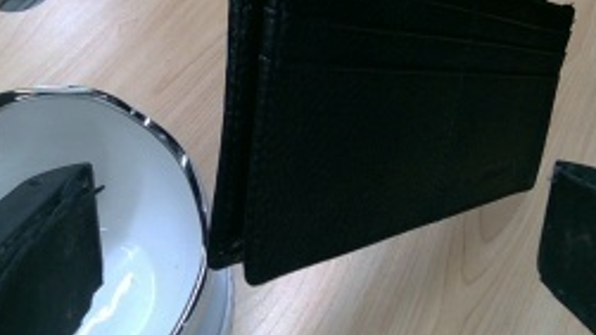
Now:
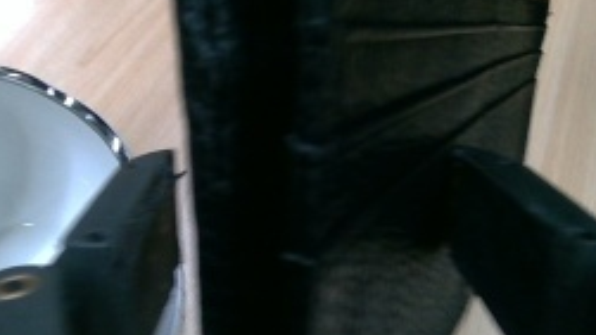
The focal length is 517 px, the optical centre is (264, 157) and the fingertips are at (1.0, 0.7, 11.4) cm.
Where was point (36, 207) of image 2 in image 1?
[111, 214]
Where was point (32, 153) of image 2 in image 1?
[110, 167]
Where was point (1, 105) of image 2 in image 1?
[90, 123]
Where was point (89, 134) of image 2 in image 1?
[160, 152]
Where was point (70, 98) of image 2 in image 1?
[147, 119]
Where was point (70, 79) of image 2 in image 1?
[145, 104]
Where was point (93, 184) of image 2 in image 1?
[158, 196]
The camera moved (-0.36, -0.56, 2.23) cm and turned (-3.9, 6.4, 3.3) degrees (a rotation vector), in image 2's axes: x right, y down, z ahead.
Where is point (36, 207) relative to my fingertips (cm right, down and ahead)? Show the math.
Match in image 1: (111, 214)
Lens distortion: small
Without the rotation = (111, 214) rotated by (3.9, -6.4, -3.3) degrees = (50, 191)
Shift in y = 191 − 207 = -16 px
Pixels from centre = 191 − 157 = 34 px
Depth = (focal length × move down − pixels from centre × move ahead) / shift = (517 × (-0.56) − 34 × 2.23) / (-16) = (-289.52 − 75.82) / (-16) = -365.34 / (-16) = 22.8 cm
Right of the camera = (x − centre x) × depth / focal length = (36 − 264) × 22.8 / 517 = -10.1 cm
Down from the camera = (y − centre y) × depth / focal length = (207 − 157) × 22.8 / 517 = 2.2 cm
Offset = (right, down, depth) − fingertips = (-10.1, 2.2, 22.8) − (1.0, 0.7, 11.4) = (-11.1, 1.5, 11.4) cm
Between the fingers? no
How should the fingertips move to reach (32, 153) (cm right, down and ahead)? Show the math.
Match in image 1: (110, 167)
Lens distortion: small, but the parallax is too slight for a reliable depth
Depth by eye ≈ 21.7 cm
Right of the camera = (x − centre x) × depth / focal length = (32 − 264) × 21.7 / 517 = -9.7 cm
Down from the camera = (y − centre y) × depth / focal length = (153 − 157) × 21.7 / 517 = -0.2 cm
Offset = (right, down, depth) − fingertips = (-9.7, -0.2, 21.7) − (1.0, 0.7, 11.4) = (-10.7, -0.9, 10.3) cm
Between the fingers? no
